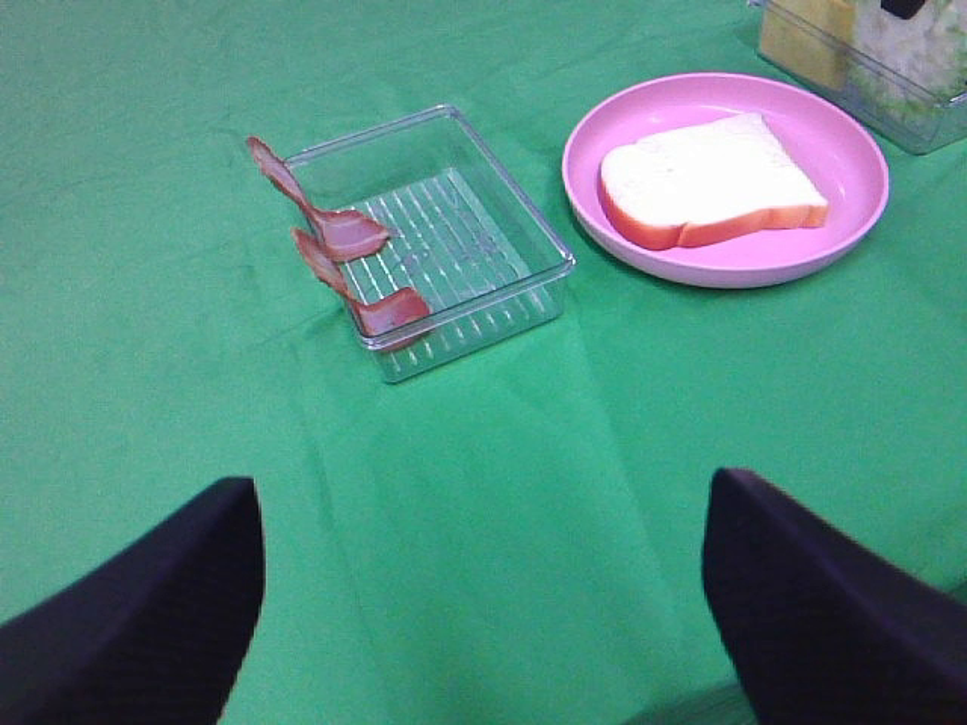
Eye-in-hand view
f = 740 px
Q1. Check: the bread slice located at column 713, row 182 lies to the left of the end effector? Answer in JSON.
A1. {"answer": false}

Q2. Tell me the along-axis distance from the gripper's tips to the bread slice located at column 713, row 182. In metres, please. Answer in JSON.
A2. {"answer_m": 0.396}

